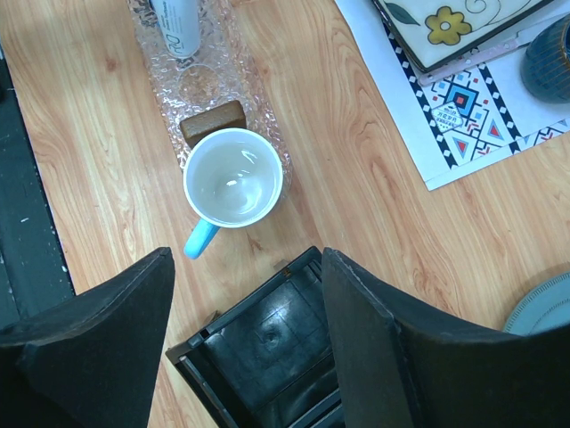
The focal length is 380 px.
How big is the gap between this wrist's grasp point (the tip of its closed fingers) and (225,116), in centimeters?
22.2

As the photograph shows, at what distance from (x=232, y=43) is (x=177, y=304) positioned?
30.0 centimetres

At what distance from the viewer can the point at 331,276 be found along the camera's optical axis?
0.131m

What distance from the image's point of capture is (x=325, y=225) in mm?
424

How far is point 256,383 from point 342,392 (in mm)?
312

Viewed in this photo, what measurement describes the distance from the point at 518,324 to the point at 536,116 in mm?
227

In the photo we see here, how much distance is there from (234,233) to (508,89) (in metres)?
0.344

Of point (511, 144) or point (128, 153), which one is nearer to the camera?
point (128, 153)

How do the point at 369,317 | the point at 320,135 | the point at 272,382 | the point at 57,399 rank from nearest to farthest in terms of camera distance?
the point at 57,399
the point at 369,317
the point at 272,382
the point at 320,135

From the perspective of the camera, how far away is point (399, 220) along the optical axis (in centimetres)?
43.0

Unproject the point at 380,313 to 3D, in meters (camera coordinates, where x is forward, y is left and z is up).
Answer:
(0.086, -0.021, -0.022)

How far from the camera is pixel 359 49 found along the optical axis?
439 millimetres

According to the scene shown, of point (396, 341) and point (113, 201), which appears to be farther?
point (113, 201)

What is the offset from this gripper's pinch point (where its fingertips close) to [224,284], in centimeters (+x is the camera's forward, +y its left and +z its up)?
(26.3, 4.5, -5.9)

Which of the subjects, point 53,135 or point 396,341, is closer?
point 396,341

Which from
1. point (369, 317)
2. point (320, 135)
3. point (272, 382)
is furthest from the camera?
point (320, 135)

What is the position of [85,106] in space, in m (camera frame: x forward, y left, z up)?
(0.415, 0.228, 0.123)

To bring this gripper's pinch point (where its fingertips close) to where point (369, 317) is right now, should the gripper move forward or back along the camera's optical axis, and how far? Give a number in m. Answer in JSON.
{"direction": "back", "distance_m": 0.057}

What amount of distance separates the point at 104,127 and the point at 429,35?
37.6 centimetres

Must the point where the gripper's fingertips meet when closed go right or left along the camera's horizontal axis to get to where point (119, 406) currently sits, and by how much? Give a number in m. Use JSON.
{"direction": "left", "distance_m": 0.018}

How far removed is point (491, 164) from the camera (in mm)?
442

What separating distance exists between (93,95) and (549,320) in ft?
1.803

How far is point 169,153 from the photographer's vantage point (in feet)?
1.371

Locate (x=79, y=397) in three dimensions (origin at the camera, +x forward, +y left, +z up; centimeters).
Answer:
(6.5, 3.7, -3.3)

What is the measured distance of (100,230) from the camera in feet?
1.330

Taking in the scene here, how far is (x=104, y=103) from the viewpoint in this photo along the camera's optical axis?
417 mm

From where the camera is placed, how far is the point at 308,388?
380 millimetres
